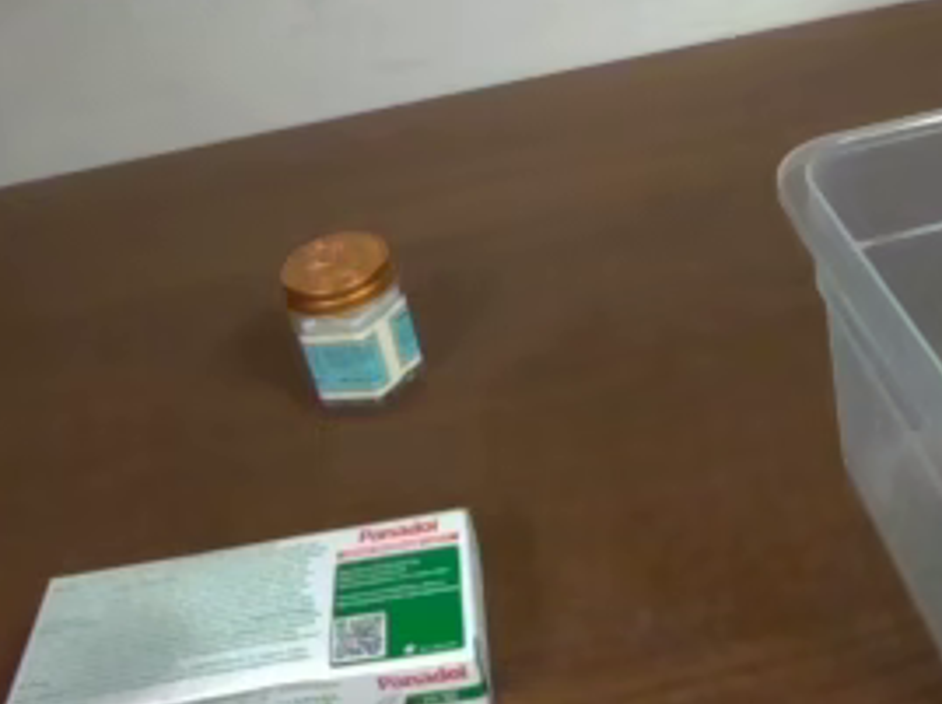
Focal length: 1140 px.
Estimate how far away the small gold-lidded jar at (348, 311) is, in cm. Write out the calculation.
True size ≈ 6.1 cm
Endpoints: (327, 235), (374, 400)
Size in pixels = √((374 - 327)² + (400 - 235)²) = 172 px
Distance = focal length × true size / size in pixels = 1140 × 6.1 / 172 = 40.4 cm
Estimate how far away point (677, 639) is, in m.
0.299
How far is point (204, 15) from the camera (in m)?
0.612
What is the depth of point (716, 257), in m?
0.447
